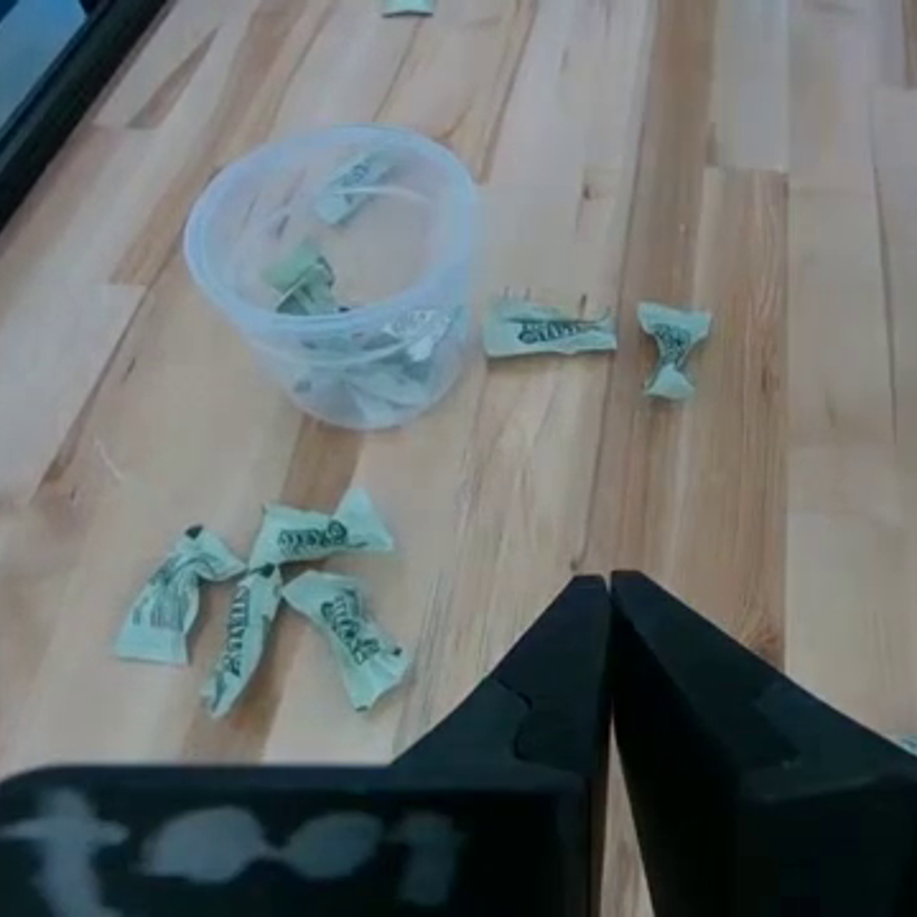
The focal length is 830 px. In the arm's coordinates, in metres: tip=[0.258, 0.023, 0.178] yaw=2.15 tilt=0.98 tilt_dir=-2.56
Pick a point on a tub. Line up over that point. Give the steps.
Tub: at (340, 268)
Where the gripper would land: (585, 872)
Offset right in the picture ≈ -0.102 m
Offset up in the picture ≈ 0.239 m
Picture right, in the arm's axes = (cos(yaw), sin(yaw)) = (cos(2.15), sin(2.15)) = (-0.547, 0.837)
Picture up, in the arm's axes = (-sin(yaw), cos(yaw)) = (-0.837, -0.547)
Move = offset right × picture right + offset up × picture up = -0.102 × (-0.547, 0.837) + 0.239 × (-0.837, -0.547) = (-0.144, -0.216) m
Goal = tip + move = (0.258, 0.023) + (-0.144, -0.216) = (0.114, -0.193) m
Distance to move = √((-0.144)² + (-0.216)²) = 0.260 m
Lined up before moving (within 0.02 m)? 0.260 ≥ 0.02, so no
